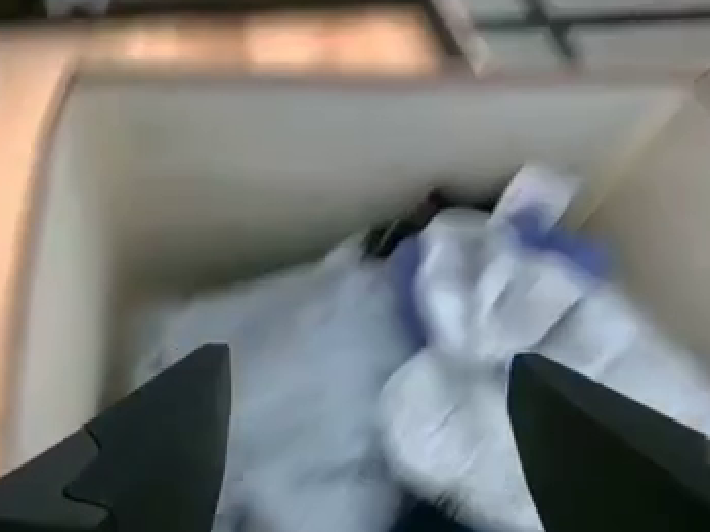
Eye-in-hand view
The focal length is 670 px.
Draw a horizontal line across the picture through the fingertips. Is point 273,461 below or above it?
Point 273,461 appears below the fingertips in the picture.

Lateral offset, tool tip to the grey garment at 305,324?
0.013 metres to the left, approximately.

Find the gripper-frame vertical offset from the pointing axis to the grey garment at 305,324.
The gripper should go 0.071 metres down.

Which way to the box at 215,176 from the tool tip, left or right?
Left, no doubt.

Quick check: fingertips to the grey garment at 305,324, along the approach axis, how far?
Something like 0.165 metres.

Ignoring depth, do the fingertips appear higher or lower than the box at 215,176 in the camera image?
In the camera image, the fingertips appear lower than the box at 215,176.

